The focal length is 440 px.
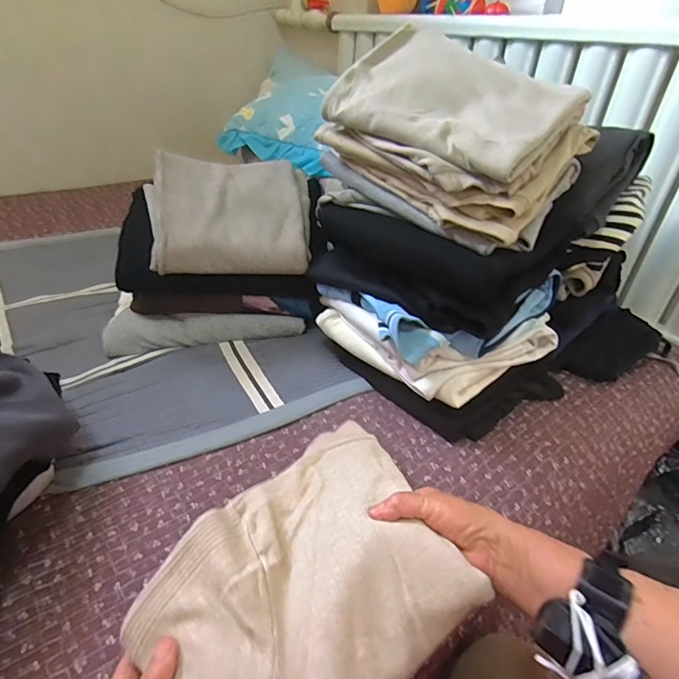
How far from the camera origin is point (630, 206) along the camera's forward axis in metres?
0.64

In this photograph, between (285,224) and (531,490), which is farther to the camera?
(285,224)

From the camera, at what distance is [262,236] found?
27.42 inches

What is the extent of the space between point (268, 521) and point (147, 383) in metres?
0.38

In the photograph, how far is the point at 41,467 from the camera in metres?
0.53

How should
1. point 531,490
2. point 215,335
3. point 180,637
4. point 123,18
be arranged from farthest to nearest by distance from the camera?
point 123,18 > point 215,335 > point 531,490 > point 180,637

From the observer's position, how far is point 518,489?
1.738 ft

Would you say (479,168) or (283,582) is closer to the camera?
(283,582)

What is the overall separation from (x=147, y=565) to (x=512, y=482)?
1.370 ft

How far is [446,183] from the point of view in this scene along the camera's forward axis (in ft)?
1.61

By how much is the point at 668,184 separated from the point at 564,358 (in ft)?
1.34

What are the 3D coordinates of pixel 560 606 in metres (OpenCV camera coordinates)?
(0.164, 0.198, 0.328)

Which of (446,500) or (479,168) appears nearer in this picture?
(446,500)

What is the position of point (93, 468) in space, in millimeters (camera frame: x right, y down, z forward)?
(-304, 160, 548)

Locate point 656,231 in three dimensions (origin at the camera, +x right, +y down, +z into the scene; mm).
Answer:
(587, -200, 818)

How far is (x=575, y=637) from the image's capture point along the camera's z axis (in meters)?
0.31

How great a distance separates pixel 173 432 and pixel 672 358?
0.81 m

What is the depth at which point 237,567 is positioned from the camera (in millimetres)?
370

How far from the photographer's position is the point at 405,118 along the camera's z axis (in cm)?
51.8

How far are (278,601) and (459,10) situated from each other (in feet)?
4.15

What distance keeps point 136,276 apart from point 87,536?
0.39 meters

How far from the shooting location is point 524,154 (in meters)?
0.47

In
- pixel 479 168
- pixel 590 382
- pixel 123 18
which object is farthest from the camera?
pixel 123 18
